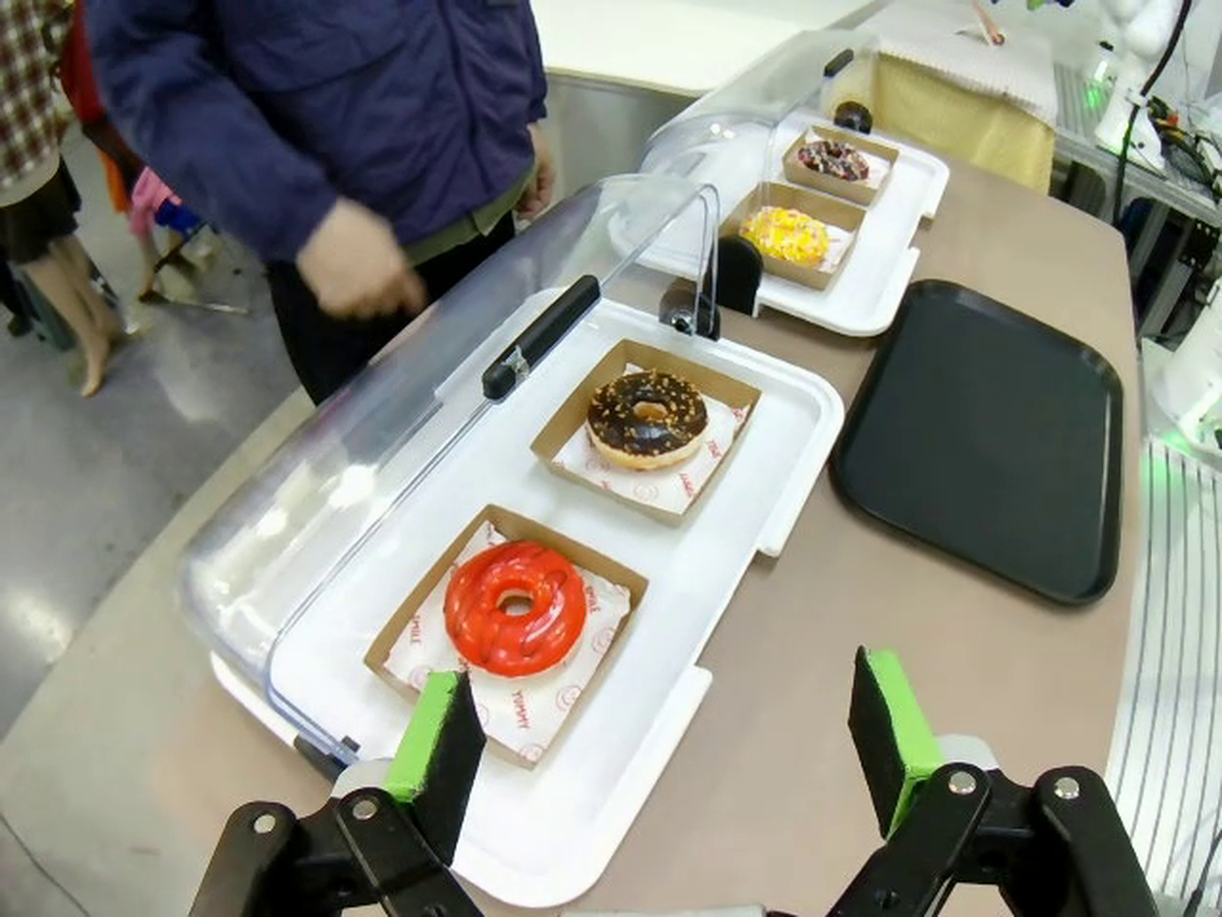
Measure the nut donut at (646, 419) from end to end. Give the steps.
Physical span ≈ 9.2 cm
Opposite edges: (589, 420), (707, 420)
Span in pixels = 707 - 589 = 118 px
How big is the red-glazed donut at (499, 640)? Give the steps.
Physical span ≈ 8.9 cm
Opposite edges: (445, 619), (585, 599)
Span in pixels = √((585 - 445)² + (619 - 599)²) = 141 px
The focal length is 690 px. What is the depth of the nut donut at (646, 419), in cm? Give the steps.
Depth = focal length × physical span / span in pixels = 690 × 9.2 / 118 = 53.8 cm
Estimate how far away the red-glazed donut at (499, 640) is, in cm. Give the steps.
Depth = focal length × physical span / span in pixels = 690 × 8.9 / 141 = 43.6 cm
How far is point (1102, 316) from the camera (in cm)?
67.5
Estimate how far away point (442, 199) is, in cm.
70.1
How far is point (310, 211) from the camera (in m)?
0.516
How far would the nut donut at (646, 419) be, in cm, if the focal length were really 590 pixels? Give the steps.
Depth = focal length × physical span / span in pixels = 590 × 9.2 / 118 = 46.0 cm
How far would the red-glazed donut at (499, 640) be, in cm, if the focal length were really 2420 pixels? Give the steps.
Depth = focal length × physical span / span in pixels = 2420 × 8.9 / 141 = 152.8 cm
